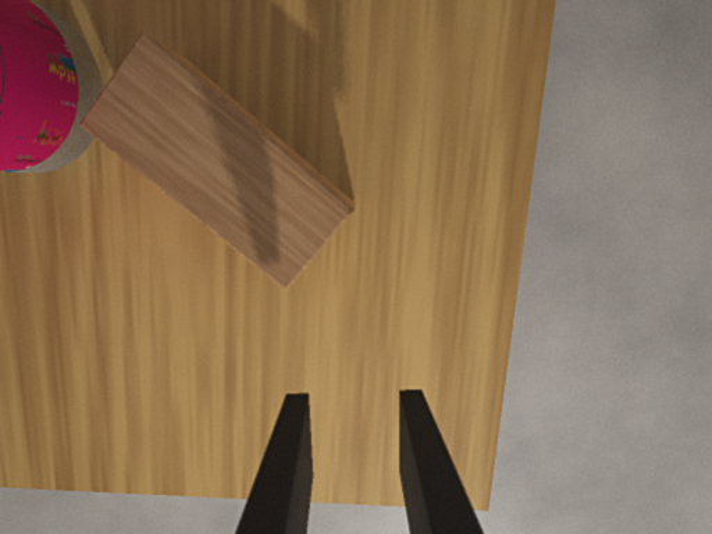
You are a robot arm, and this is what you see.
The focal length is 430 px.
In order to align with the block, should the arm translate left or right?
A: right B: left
B
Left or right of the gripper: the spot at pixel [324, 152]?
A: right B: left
B
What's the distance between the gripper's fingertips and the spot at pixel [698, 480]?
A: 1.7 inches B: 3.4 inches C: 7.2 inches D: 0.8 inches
C
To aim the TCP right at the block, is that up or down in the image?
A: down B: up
B
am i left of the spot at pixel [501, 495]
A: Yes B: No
A
